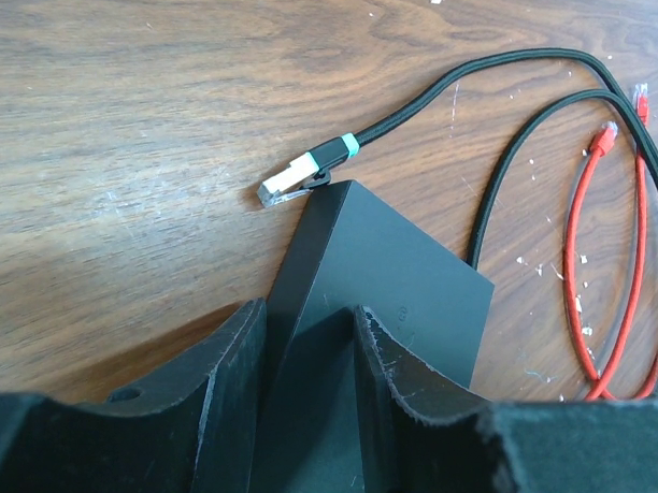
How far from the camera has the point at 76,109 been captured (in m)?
0.12

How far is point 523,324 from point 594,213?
5.29 inches

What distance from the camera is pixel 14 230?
0.380 feet

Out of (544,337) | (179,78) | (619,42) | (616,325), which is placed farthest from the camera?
(619,42)

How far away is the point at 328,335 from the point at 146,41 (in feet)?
0.38

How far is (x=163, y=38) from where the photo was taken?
0.462 ft

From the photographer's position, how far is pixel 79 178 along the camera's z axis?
0.12 meters

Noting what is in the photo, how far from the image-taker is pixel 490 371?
0.24 metres

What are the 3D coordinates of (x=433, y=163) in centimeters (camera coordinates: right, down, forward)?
(5.5, -4.3, 21.8)

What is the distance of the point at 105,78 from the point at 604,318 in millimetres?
375

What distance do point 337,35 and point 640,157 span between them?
0.36m

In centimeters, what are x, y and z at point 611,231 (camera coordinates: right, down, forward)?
(23.8, -1.3, 34.8)

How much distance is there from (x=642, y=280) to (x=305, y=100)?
1.254 feet

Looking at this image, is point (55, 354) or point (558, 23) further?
point (558, 23)

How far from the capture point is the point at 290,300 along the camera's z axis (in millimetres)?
147

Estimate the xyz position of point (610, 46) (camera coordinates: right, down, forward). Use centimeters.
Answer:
(24.7, -17.6, 36.0)

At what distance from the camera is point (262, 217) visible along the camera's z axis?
0.16 meters

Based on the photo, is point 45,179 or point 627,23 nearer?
point 45,179

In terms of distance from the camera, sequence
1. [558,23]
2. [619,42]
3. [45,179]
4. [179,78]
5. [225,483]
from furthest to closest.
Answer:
1. [619,42]
2. [558,23]
3. [179,78]
4. [45,179]
5. [225,483]

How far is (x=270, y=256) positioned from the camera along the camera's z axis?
0.530 feet

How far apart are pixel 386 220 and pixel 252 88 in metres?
0.07

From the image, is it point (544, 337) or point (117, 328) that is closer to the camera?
point (117, 328)

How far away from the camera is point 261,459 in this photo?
13.1 cm
